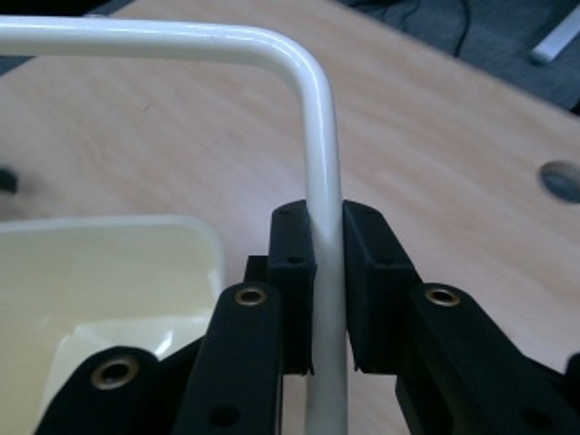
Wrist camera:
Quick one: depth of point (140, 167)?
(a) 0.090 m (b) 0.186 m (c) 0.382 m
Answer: c
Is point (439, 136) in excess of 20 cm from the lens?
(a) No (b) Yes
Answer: b
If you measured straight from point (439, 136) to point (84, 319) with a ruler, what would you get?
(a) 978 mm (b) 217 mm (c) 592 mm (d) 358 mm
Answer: d
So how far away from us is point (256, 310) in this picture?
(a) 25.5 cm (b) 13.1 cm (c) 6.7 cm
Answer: c
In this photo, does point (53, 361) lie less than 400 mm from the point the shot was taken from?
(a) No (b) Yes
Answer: b
